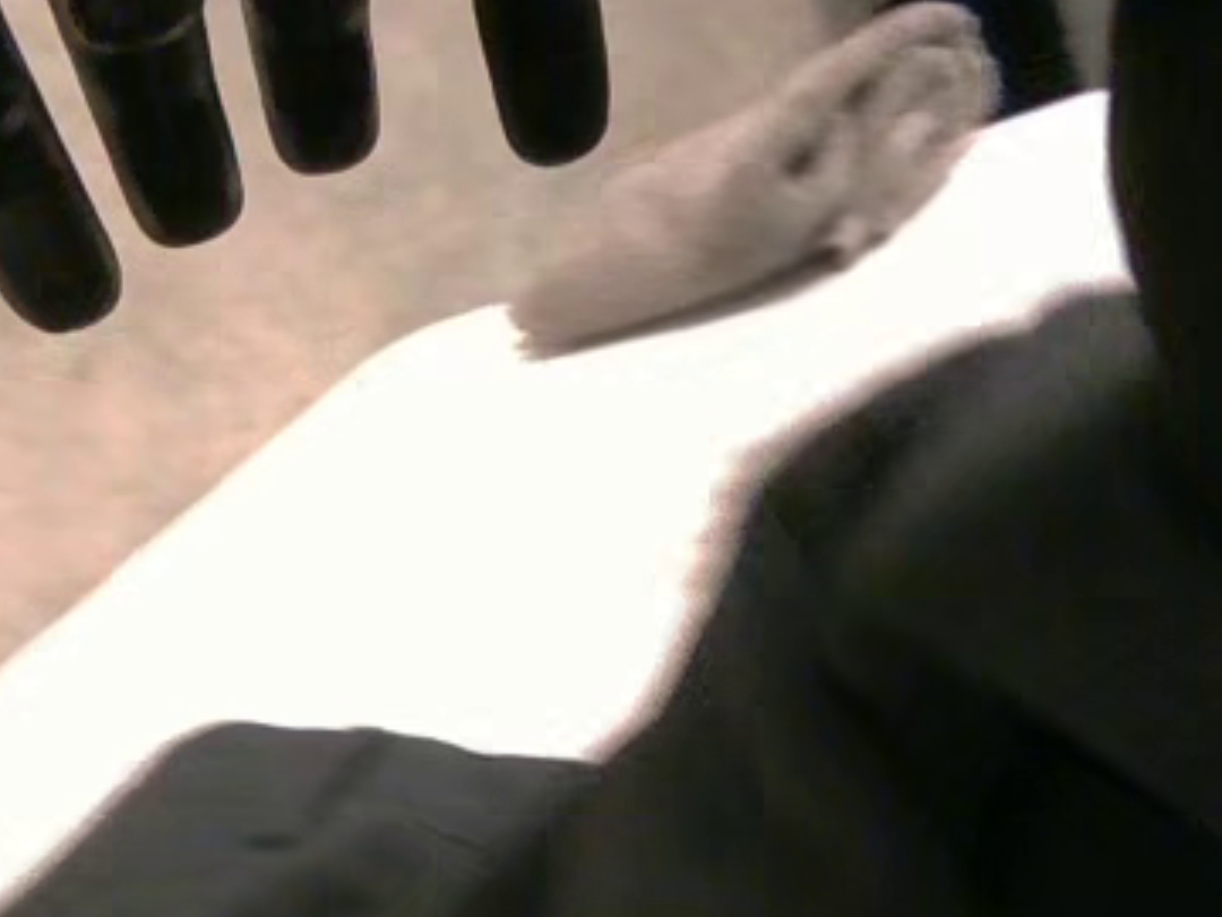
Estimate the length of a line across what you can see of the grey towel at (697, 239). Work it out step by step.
Physical size ~ 26.1 cm
Edges: (531, 340), (990, 62)
Apparent size = sqrt((990 - 531)**2 + (340 - 62)**2) = 537 px
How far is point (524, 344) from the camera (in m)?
0.75
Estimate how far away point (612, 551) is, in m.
0.45
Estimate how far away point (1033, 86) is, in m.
1.84
